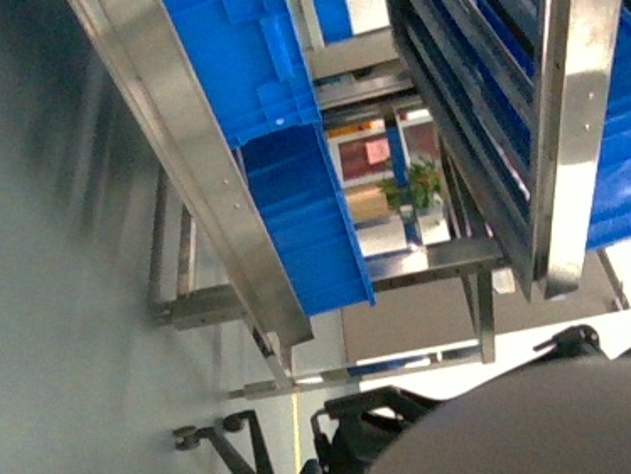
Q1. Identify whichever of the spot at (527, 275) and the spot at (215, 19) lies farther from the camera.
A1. spot at (527, 275)

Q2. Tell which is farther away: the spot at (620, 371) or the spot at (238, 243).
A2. spot at (238, 243)

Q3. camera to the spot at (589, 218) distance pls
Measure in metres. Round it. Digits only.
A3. 1.3

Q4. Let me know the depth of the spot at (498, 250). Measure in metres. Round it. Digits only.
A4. 1.6

